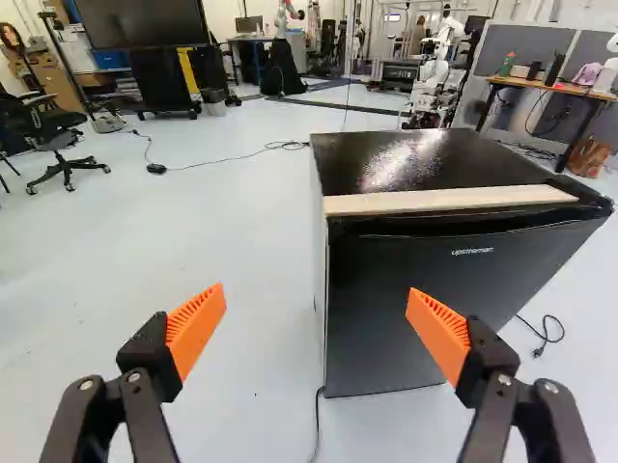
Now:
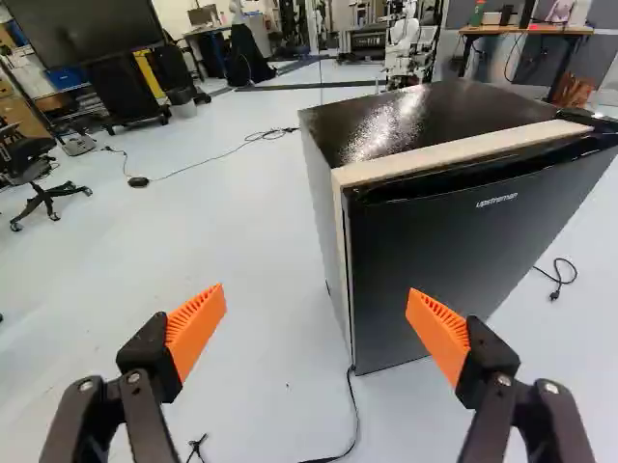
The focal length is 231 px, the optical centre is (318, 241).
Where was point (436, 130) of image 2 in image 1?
[433, 176]
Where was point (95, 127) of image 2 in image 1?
[127, 110]
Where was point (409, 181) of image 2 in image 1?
[390, 221]
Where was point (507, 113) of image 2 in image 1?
[500, 171]
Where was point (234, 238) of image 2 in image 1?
[234, 239]
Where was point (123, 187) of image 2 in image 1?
[141, 171]
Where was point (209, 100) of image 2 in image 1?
[239, 104]
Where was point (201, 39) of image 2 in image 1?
[243, 45]
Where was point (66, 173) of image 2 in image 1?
[90, 148]
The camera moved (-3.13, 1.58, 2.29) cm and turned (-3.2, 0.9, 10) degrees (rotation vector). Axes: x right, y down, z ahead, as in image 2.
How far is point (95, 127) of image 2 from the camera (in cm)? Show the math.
Match in image 1: (127, 110)
Lens distortion: too large to triangulate
Depth by eye: about 394.3 cm
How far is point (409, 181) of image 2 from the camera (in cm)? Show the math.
Match in image 1: (390, 221)
Lens distortion: small
Without the rotation = (390, 221) rotated by (3.2, -0.9, -10) degrees = (381, 196)
Disparity in x = 381 - 409 = -28 px
Pixels from centre = 381 - 318 = 63 px
Depth = (focal length * move right - pixels from centre * move ahead) / disparity = (231 * (-3.13) - 63 * 2.29) / (-28) = (-723.03 - 144.27) / (-28) = -867.3 / (-28) = 31.0 cm
